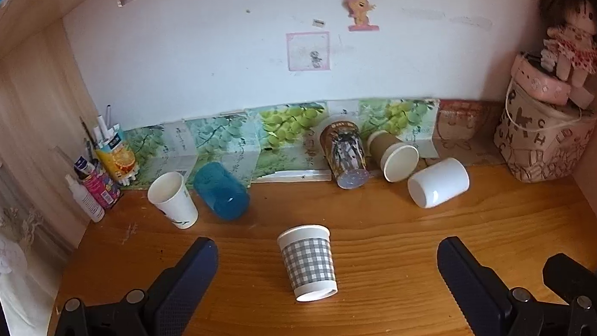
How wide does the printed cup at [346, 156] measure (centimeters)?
6.6 cm
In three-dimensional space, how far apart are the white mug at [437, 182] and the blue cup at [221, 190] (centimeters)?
35.3 cm
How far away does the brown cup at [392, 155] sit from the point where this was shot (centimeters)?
43.0 cm
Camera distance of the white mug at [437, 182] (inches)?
15.3 in
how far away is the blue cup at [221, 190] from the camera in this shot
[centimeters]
41.4 cm
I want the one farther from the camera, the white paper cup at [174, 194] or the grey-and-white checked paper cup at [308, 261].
The white paper cup
